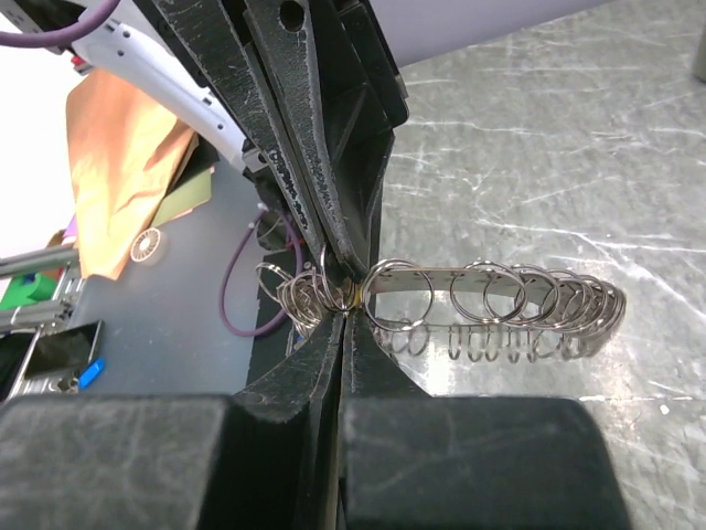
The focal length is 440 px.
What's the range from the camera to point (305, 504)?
62 mm
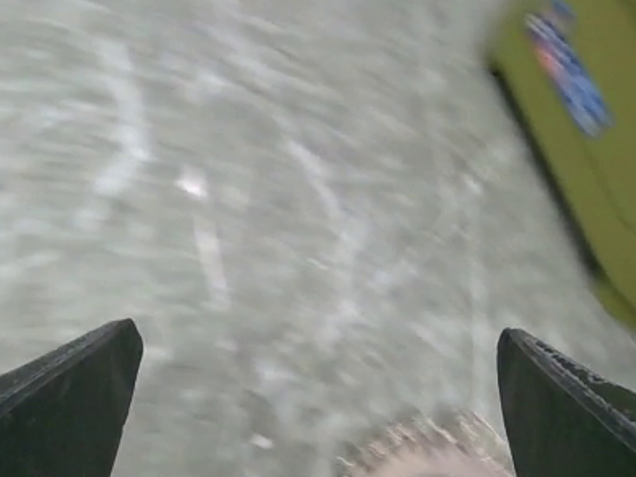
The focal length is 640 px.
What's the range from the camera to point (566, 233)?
535 mm
